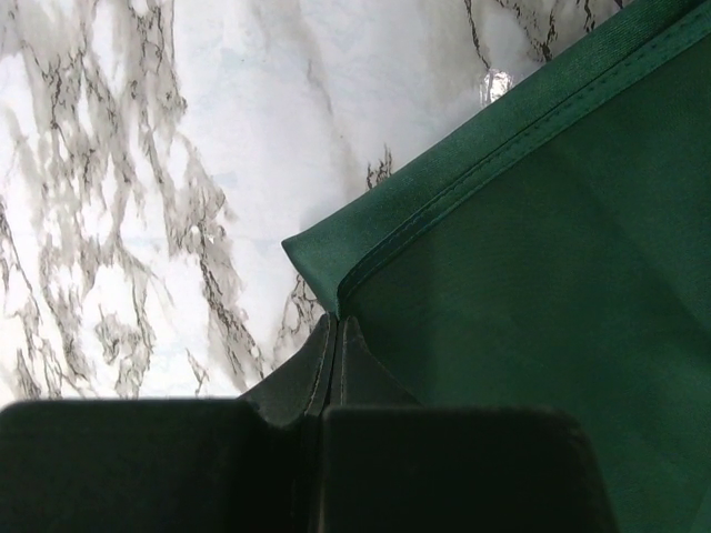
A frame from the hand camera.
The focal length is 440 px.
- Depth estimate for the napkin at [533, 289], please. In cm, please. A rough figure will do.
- 15 centimetres, roughly.
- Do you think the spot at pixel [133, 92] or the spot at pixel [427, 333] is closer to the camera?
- It looks like the spot at pixel [427, 333] is nearer.
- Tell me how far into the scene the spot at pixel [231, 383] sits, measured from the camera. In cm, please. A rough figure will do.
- I'd estimate 23 centimetres.
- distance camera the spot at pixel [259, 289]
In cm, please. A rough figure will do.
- 21 centimetres or so.
